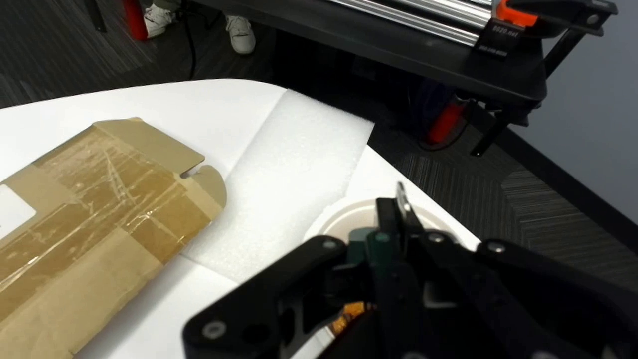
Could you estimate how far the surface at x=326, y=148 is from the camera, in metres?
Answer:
about 0.40 m
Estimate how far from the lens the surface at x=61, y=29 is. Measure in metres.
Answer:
about 1.56 m
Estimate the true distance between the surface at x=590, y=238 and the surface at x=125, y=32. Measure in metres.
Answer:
about 2.08 m
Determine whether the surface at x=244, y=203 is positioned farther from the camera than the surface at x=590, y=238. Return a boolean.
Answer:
false
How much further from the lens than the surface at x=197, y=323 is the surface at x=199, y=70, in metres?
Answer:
about 1.44 m
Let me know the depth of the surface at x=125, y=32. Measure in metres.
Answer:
about 1.61 m
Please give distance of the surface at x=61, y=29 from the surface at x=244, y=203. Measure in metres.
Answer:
about 1.73 m
